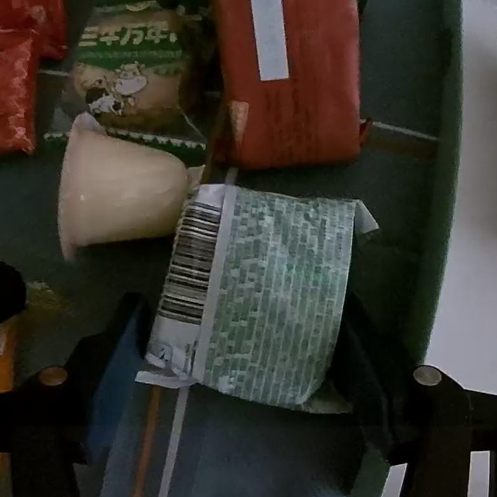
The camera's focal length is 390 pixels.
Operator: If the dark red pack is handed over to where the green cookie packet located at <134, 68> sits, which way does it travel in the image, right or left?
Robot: left
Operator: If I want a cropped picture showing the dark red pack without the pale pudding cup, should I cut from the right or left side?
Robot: left
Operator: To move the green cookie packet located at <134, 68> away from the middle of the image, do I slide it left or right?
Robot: left
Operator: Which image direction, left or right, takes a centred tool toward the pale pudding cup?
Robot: left
